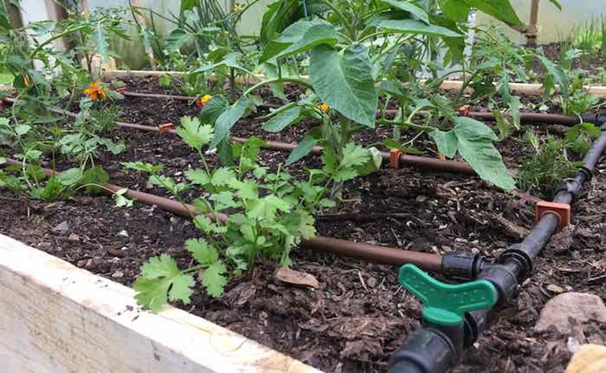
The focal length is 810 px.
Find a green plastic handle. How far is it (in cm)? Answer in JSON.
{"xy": [446, 296], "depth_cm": 54.7}
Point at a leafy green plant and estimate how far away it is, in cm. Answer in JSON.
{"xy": [245, 223], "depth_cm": 65.4}
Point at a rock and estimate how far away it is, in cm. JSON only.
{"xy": [297, 278], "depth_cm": 65.8}
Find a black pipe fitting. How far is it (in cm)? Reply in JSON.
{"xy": [462, 264], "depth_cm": 64.6}
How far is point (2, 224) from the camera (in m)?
0.835
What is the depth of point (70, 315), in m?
0.650
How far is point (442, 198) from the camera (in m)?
0.817
